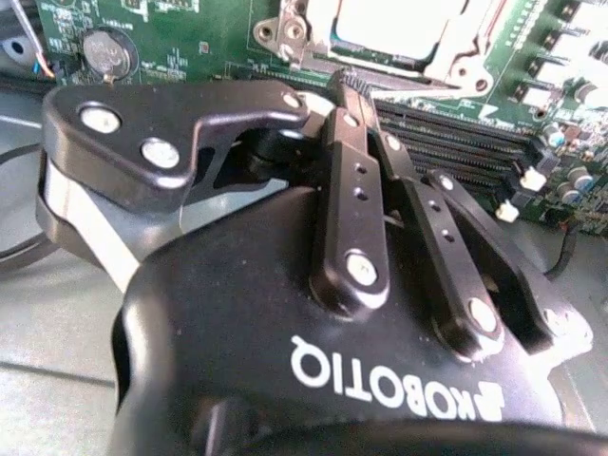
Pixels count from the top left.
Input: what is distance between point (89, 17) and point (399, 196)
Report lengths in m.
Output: roughly 0.153 m
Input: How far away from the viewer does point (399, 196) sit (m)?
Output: roughly 0.096 m
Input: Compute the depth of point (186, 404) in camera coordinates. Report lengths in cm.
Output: roughly 4.7 cm
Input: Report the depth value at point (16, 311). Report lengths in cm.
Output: roughly 11.7 cm
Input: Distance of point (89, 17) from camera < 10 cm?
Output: no
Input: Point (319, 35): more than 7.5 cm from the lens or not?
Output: yes
